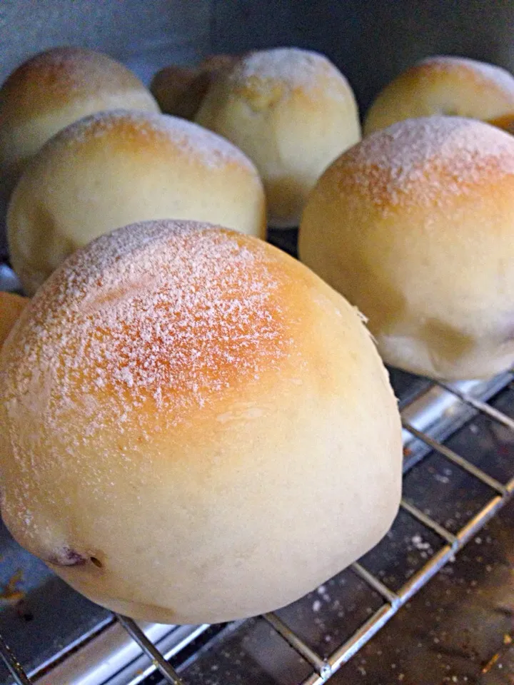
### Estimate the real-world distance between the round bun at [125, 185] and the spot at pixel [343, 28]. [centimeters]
16.0cm.

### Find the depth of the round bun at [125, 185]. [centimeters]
31.9cm.

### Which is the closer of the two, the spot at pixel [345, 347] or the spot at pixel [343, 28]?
The spot at pixel [345, 347].

